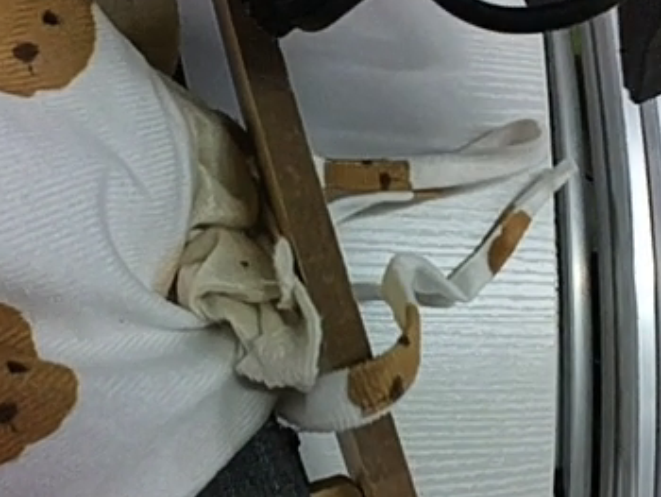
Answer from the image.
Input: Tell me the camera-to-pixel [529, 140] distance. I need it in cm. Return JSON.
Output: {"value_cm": 25.0}
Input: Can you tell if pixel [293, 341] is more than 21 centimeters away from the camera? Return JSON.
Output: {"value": false}
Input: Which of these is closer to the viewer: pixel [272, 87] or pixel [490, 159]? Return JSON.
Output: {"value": "pixel [272, 87]"}
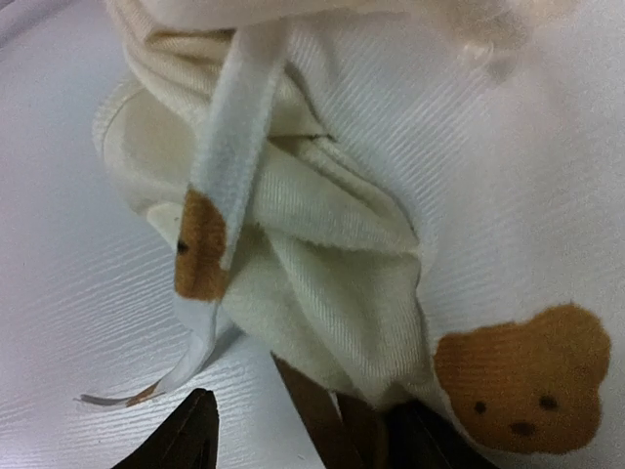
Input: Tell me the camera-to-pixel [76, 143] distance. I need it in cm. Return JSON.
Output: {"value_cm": 20.3}
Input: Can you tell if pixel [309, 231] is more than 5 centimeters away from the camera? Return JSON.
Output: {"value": true}
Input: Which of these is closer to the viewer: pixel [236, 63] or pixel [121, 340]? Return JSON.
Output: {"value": "pixel [236, 63]"}
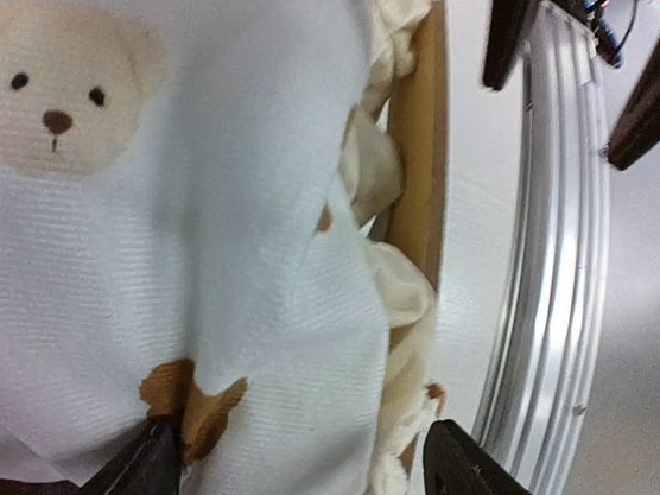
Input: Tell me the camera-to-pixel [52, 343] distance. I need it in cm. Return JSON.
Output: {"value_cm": 6.3}
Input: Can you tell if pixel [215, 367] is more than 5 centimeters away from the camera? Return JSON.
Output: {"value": true}
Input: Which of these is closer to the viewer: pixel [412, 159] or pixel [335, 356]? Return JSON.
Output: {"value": "pixel [335, 356]"}
